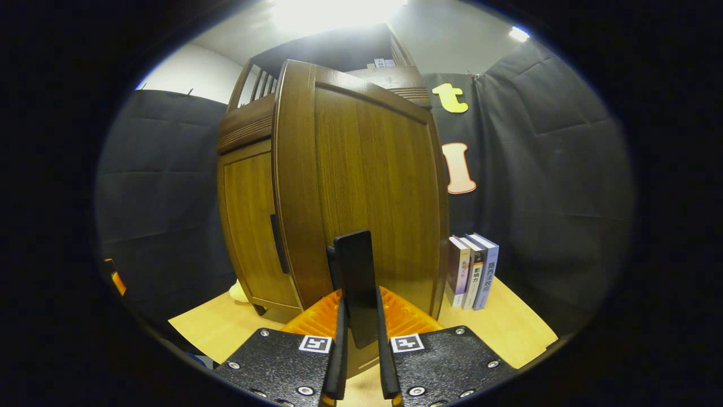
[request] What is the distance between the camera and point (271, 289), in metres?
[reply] 0.37
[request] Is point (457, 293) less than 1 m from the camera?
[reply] yes
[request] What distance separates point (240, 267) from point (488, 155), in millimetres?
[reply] 1310
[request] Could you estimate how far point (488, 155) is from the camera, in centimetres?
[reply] 86
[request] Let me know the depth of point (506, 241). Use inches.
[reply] 28
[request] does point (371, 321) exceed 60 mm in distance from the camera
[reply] yes
